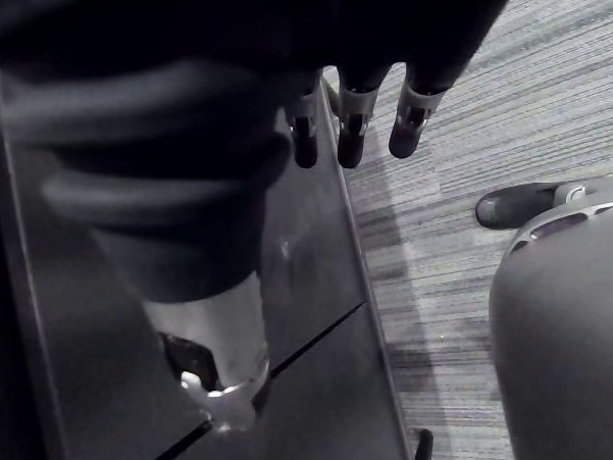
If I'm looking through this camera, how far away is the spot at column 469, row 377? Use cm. 54.8 centimeters.
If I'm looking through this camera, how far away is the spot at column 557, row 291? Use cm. 13.6 centimeters.
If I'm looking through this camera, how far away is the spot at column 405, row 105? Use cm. 14.2 centimeters.
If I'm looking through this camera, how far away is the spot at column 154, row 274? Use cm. 6.0 centimeters.
